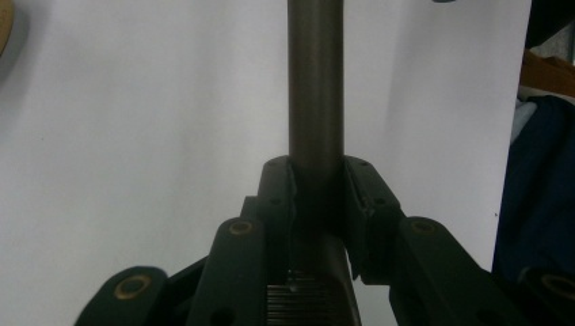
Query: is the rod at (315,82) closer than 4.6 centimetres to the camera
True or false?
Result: false
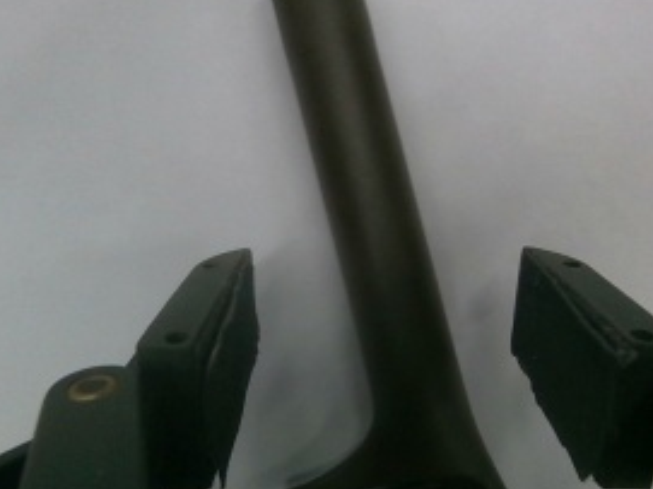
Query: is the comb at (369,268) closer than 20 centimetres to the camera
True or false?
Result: true
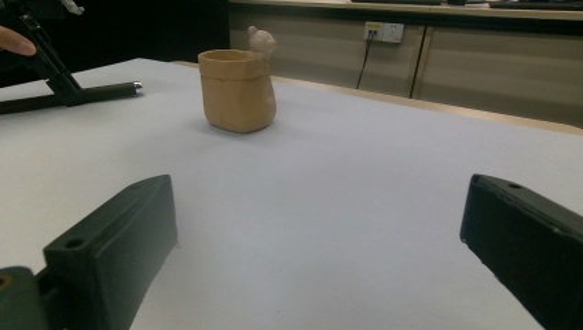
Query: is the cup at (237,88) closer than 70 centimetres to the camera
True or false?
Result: true
